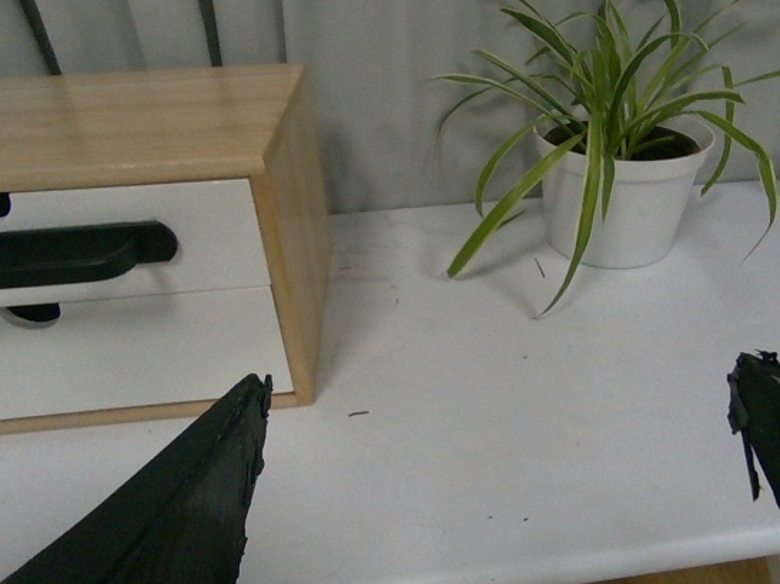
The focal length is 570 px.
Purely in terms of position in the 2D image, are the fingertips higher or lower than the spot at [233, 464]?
higher

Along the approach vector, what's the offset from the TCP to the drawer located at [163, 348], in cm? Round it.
around 24 cm

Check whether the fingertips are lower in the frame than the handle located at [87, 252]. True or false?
true

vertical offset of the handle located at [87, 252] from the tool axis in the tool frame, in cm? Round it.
down: 10 cm

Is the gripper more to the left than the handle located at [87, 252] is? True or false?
false

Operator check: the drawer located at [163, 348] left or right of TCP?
left

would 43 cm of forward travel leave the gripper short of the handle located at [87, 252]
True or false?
false

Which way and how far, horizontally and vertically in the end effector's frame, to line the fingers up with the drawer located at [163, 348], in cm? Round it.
left: 20 cm, then down: 19 cm

